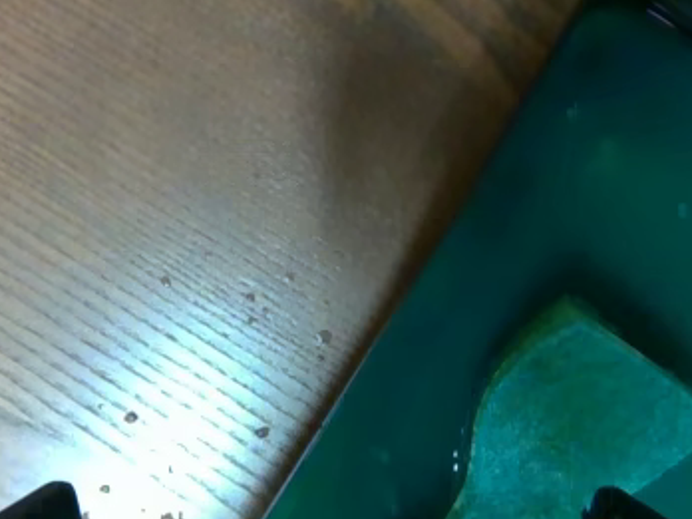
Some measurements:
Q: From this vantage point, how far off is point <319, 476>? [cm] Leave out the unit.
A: 23.0
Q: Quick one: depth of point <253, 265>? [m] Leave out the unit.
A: 0.222
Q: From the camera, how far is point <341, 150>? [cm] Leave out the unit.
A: 21.9
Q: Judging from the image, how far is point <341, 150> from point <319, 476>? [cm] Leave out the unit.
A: 11.5
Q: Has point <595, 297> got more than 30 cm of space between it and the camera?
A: No
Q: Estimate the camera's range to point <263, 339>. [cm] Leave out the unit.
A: 22.5
